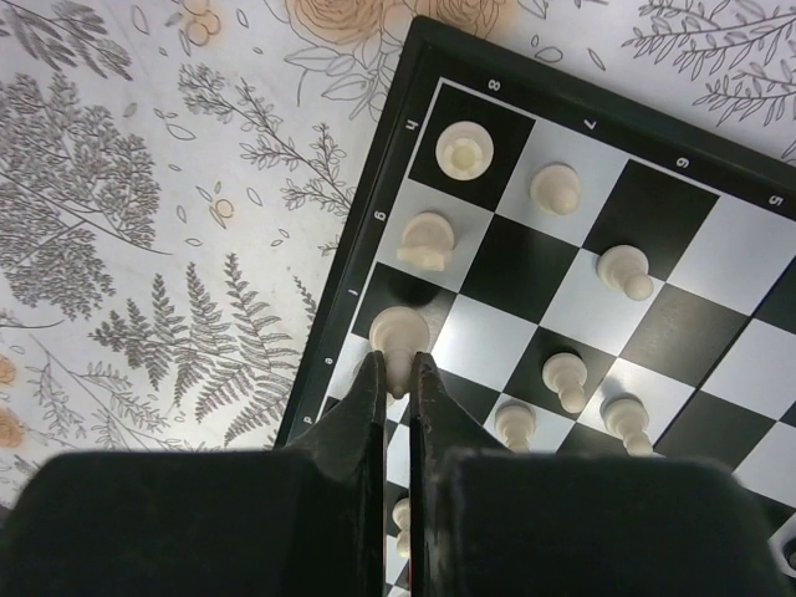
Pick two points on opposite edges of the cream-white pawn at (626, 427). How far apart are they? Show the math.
Physical size ≈ 1.3 cm
Endpoints: (608, 430), (646, 425)
Apparent size = √((646 − 608)² + (430 − 425)²) = 38 px
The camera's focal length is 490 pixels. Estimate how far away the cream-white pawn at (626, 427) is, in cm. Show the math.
Depth = focal length × physical size ÷ apparent size = 490 × 1.3 ÷ 38 = 16.8 cm
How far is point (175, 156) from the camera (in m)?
0.19
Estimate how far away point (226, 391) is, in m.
0.23
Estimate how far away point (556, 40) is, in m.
0.16
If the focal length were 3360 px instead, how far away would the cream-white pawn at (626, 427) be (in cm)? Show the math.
Depth = focal length × physical size ÷ apparent size = 3360 × 1.3 ÷ 38 = 114.9 cm
